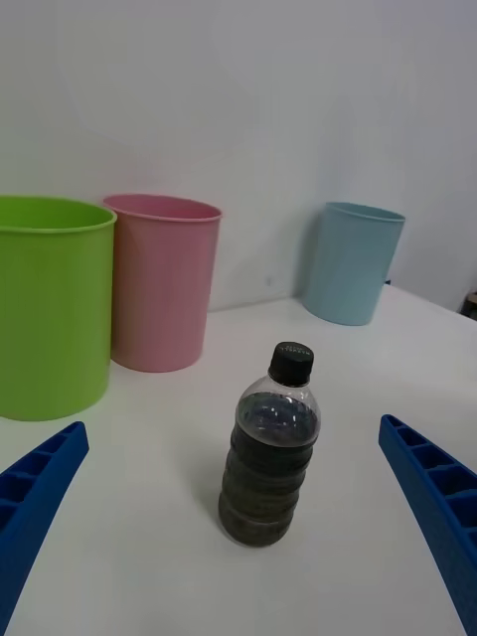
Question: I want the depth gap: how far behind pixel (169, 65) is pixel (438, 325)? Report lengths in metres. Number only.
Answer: 0.340

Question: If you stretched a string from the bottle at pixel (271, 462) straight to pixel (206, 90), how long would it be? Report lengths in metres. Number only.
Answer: 0.533

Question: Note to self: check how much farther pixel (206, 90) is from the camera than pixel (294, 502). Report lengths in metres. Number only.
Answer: 0.243

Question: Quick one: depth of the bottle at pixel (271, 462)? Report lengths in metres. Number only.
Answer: 0.295

